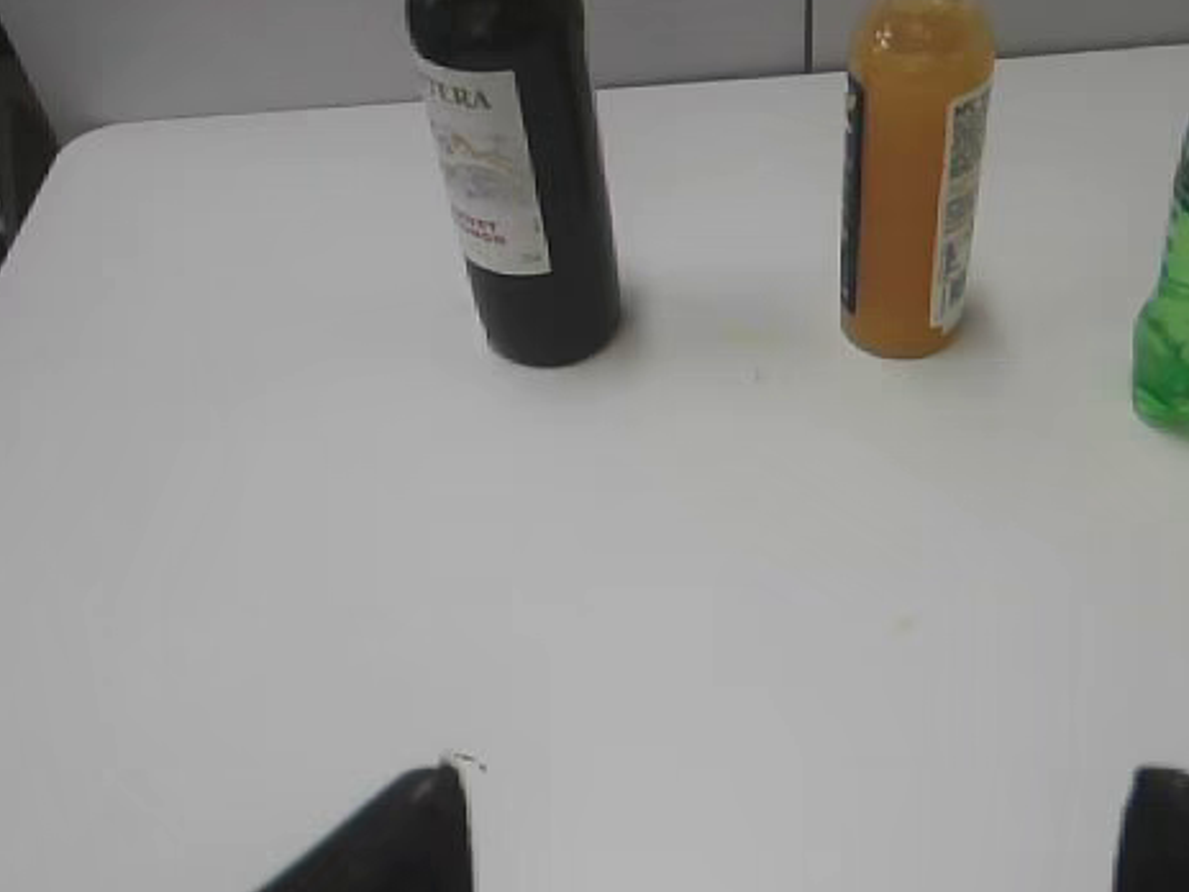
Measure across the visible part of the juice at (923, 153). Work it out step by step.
Real size ≈ 4.8 cm
Endpoints: (846, 150), (981, 156)
Apparent size = √((981 − 846)² + (156 − 150)²) = 135 px
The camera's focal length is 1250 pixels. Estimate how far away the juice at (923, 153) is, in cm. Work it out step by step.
Distance = focal length × real size / apparent size = 1250 × 4.8 / 135 = 44.4 cm
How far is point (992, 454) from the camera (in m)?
0.475
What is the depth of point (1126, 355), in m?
0.513
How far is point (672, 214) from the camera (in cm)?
58.5
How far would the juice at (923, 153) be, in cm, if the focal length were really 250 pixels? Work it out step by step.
Distance = focal length × real size / apparent size = 250 × 4.8 / 135 = 8.9 cm
